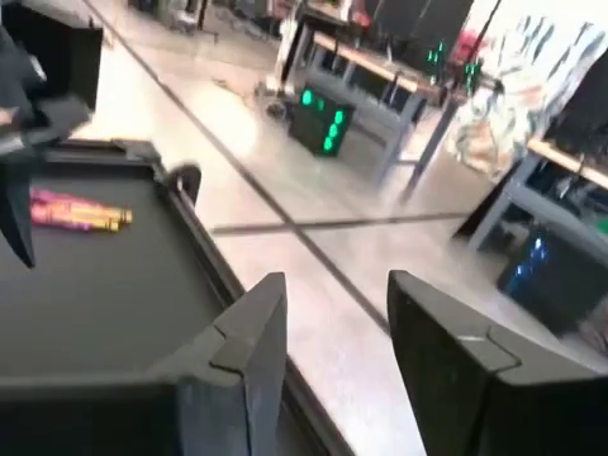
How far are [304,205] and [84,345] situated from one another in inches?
91.35

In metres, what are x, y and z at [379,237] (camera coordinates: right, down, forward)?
(0.477, 0.059, 2.619)

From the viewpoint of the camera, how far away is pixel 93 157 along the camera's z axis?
1.815 ft

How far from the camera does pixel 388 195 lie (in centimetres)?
328.2

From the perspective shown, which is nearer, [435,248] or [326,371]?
[326,371]

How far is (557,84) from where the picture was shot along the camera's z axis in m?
3.963

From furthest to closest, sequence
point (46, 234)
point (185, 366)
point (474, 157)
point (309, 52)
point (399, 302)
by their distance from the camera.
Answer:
point (474, 157), point (309, 52), point (46, 234), point (399, 302), point (185, 366)

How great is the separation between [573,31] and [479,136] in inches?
47.86

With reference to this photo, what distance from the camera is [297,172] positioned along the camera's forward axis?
9.919 ft

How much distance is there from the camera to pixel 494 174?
4.490 meters

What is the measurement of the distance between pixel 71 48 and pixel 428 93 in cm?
239.6

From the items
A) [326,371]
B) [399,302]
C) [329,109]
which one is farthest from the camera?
[329,109]

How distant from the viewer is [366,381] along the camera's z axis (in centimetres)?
155.8

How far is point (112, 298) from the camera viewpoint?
0.388m

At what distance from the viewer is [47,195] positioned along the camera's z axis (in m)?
0.474

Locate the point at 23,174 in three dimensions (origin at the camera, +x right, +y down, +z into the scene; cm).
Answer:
(-17.2, -3.3, 24.6)

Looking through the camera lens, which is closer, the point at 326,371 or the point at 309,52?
the point at 326,371

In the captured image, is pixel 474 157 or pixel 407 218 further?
pixel 474 157

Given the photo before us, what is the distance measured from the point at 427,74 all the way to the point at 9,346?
3.561 m

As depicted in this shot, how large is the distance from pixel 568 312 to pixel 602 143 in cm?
113.2

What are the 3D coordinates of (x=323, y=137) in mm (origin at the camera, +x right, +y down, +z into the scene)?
(162, -749, 3396)

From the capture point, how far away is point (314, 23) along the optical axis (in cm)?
370.9

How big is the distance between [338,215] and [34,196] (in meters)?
2.281
